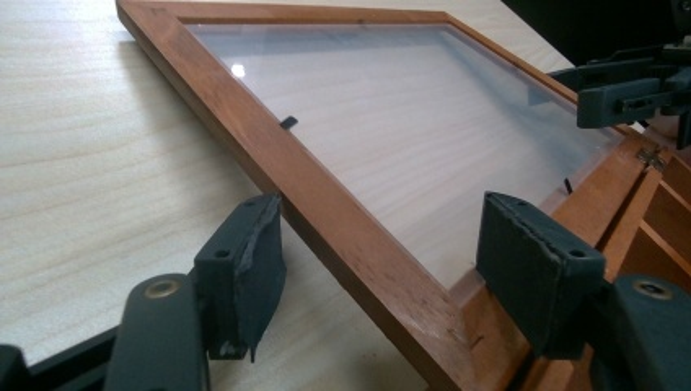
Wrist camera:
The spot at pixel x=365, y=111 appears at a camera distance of 191 mm.
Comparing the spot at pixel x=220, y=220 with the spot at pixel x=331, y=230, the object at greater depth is the spot at pixel x=220, y=220.
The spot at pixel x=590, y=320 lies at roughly 65 mm from the camera.
